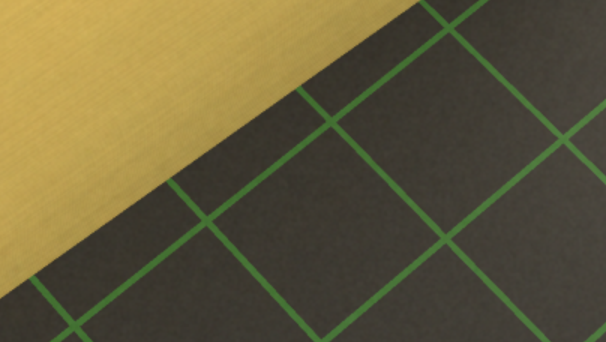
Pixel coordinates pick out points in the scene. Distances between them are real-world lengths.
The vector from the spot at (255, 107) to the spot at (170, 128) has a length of 1.8 inches.
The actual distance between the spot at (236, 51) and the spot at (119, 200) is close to 2.6 inches.
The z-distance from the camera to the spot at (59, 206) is 20.3 inches.
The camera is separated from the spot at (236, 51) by 20.4 inches.
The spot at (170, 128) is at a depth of 20.8 inches.
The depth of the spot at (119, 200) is 21.6 inches.
